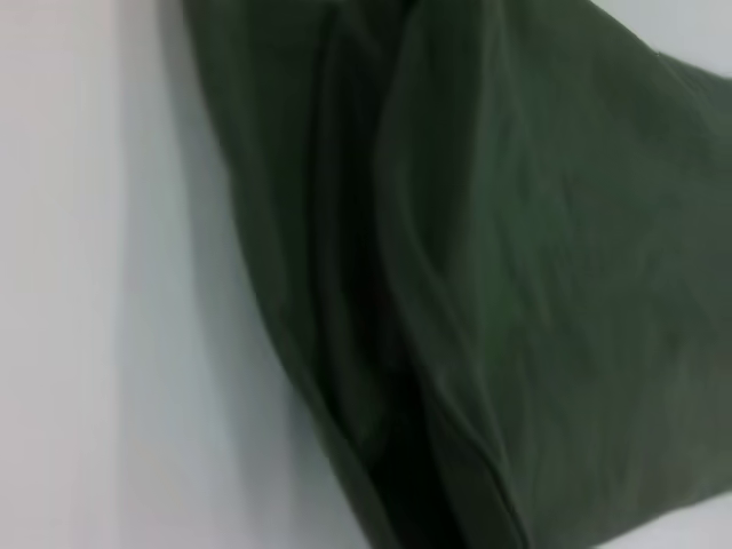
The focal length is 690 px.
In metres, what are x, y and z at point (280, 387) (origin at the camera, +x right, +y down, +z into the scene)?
(-0.024, 0.033, 0.211)

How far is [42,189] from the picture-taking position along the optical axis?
174mm

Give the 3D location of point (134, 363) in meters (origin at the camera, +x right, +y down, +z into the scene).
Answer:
(-0.059, 0.022, 0.184)

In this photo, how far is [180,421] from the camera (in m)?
0.19

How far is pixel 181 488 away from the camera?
18.8 centimetres

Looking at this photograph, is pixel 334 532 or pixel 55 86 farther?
pixel 334 532

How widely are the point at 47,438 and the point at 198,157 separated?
0.280 ft

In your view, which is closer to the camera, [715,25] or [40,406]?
[40,406]

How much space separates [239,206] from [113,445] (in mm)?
75

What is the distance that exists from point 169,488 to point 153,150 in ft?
0.30

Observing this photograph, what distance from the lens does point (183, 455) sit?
190 mm

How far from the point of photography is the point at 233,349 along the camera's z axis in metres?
0.20

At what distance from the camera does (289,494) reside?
20.9 cm

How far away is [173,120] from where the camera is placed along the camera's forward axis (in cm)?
19.8

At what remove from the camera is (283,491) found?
0.682 ft

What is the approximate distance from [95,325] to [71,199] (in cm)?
3.2

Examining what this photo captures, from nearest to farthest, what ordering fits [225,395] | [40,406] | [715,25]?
[40,406]
[225,395]
[715,25]

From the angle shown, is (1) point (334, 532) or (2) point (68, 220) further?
(1) point (334, 532)

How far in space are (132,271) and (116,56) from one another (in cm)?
5.8

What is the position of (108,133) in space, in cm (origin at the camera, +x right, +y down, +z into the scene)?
(-6.6, -3.8, 18.5)

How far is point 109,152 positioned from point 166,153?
0.63 inches

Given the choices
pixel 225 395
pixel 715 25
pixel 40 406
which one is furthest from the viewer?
pixel 715 25

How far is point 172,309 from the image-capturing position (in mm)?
192
